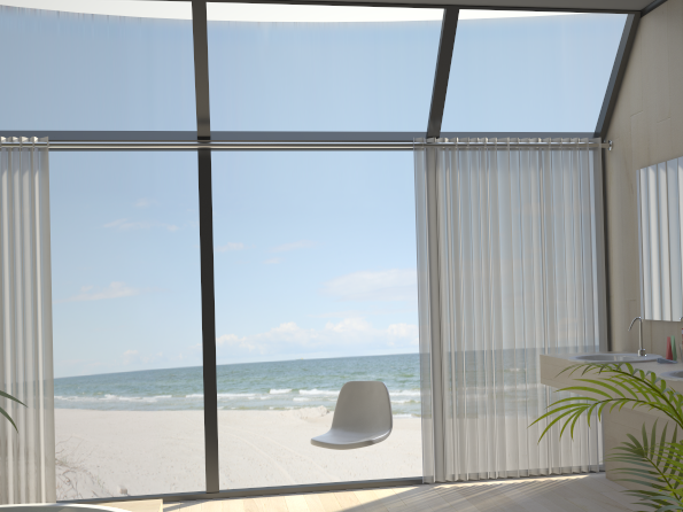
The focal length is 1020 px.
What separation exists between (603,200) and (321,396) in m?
10.5

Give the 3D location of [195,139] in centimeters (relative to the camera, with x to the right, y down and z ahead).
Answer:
(-85, -68, 606)

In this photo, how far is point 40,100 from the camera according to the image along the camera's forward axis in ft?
51.4

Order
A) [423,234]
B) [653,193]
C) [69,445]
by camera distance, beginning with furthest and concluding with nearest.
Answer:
[69,445] > [423,234] > [653,193]

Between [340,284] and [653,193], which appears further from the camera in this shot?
[340,284]

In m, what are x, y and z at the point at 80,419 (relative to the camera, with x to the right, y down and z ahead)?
(-3.90, 2.47, 15.68)

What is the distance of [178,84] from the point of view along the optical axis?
16.3 metres

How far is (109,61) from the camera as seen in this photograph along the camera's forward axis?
52.6 ft

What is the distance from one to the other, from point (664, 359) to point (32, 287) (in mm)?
3478

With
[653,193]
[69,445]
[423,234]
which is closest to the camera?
[653,193]

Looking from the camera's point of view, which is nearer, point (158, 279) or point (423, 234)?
point (423, 234)

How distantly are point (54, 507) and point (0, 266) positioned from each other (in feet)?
4.61

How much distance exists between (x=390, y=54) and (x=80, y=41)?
4782 mm

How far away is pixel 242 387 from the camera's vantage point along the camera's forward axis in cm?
1625

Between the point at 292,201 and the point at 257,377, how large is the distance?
2.85 m

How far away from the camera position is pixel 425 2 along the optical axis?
5.55 meters

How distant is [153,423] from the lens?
1599cm

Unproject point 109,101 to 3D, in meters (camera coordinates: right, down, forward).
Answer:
(-3.53, -2.37, 16.01)

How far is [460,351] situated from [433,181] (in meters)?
1.04

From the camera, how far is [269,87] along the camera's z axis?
54.0 feet

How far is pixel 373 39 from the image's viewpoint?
1652 cm

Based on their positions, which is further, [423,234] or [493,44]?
[493,44]

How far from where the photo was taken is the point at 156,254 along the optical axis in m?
16.1
